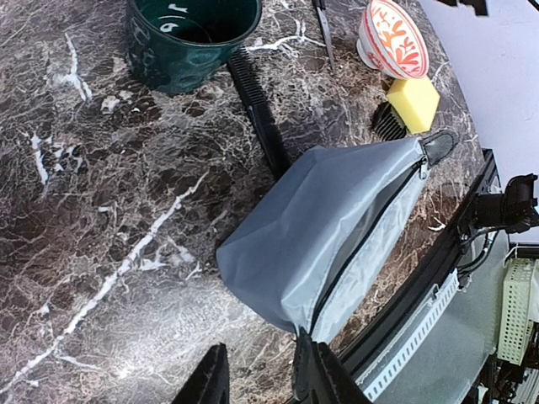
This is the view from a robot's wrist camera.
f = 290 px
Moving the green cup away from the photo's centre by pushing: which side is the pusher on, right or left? right
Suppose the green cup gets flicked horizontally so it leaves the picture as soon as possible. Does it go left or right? left
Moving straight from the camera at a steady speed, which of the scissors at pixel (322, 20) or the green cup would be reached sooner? the green cup
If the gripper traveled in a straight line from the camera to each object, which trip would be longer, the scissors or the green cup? the scissors
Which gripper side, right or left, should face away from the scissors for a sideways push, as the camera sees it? left
